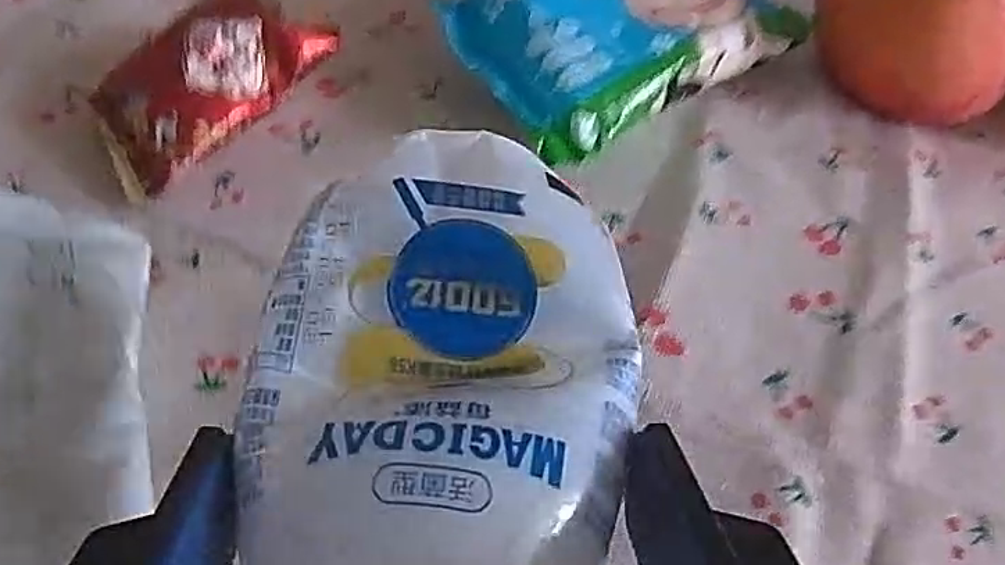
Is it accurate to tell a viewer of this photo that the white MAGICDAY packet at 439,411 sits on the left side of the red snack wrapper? no
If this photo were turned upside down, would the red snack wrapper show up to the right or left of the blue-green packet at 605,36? right
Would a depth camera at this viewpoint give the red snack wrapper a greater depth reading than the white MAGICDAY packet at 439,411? yes
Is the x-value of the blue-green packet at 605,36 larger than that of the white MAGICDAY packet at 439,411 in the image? yes
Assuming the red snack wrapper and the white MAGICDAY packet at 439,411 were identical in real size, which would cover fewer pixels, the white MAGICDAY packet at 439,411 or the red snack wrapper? the red snack wrapper
